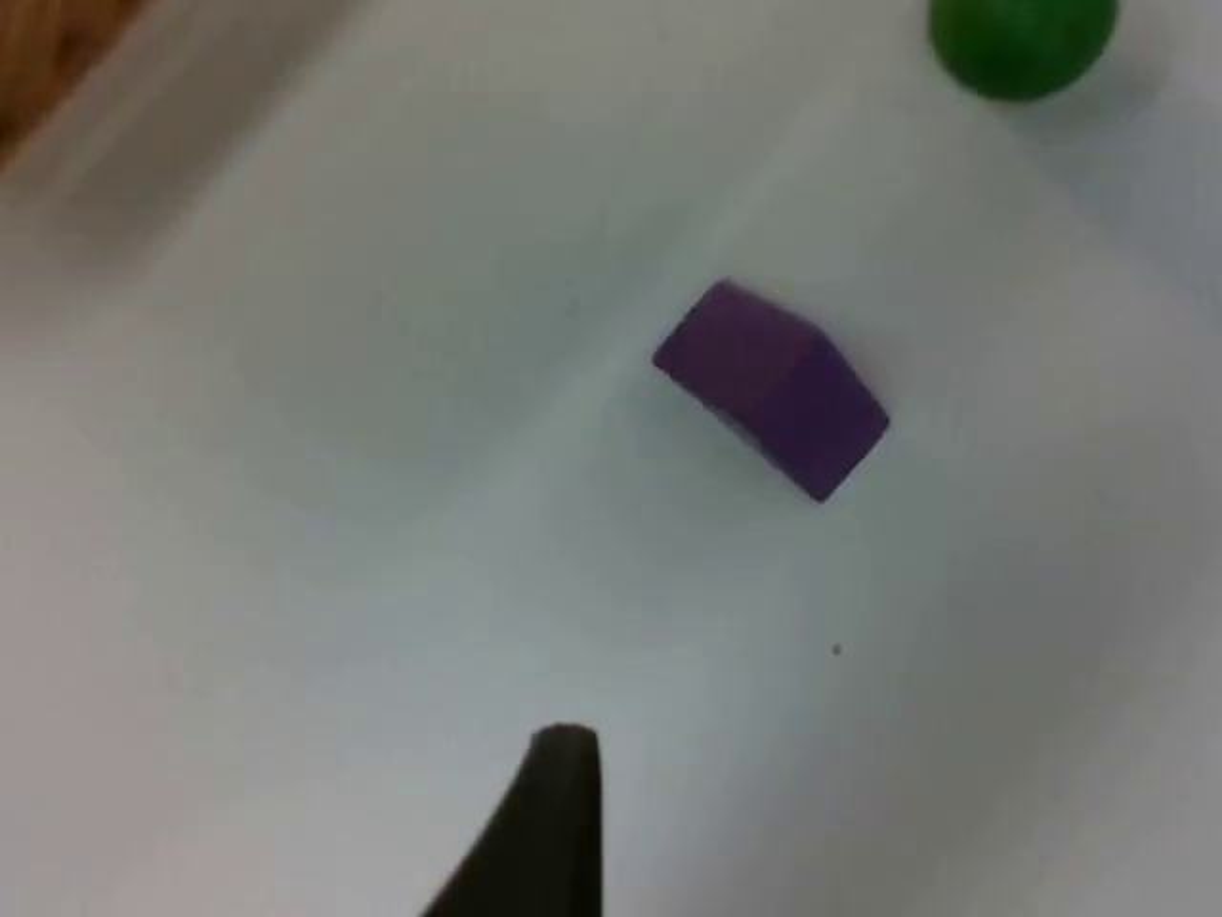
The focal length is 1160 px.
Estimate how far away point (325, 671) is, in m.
0.299
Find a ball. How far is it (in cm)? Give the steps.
Location: (1022, 39)
Endpoints: (934, 51), (1104, 51)
Apparent size = 1104 - 934 = 170 px
Physical size: about 4.0 cm
Depth = focal length * physical size / apparent size = 1160 * 4.0 / 170 = 27.3 cm
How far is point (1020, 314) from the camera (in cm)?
30.2
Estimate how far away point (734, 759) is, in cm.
29.8
